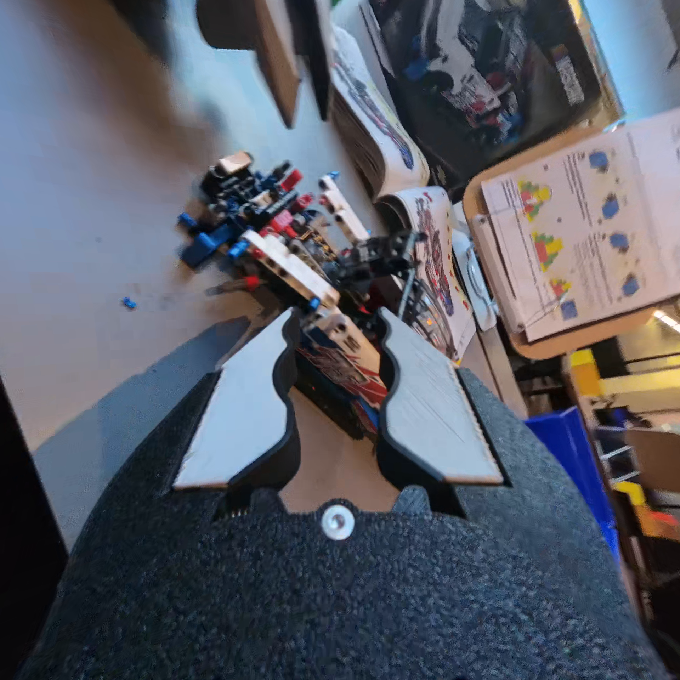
> closer one? the point at <584, 64> / the point at <113, 187>
Return JSON.
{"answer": "point at <113, 187>"}
> closer one? the point at <13, 544> / the point at <276, 20>
Return JSON.
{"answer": "point at <13, 544>"}
> closer one? the point at <391, 270> / the point at <661, 449>
Return JSON.
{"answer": "point at <391, 270>"}
> What depth would a depth sensor at the camera report for the point at <581, 98>? Measure in cm. Return JSON.
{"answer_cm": 43}
> Determine the distance from the point at <661, 449> to the point at <13, 544>. Measure in cm. Return JSON.
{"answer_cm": 219}
> Roughly how far is the point at <584, 64> from the point at <113, 187> in the actual scene? Measure in cm. Return JSON.
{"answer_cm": 65}
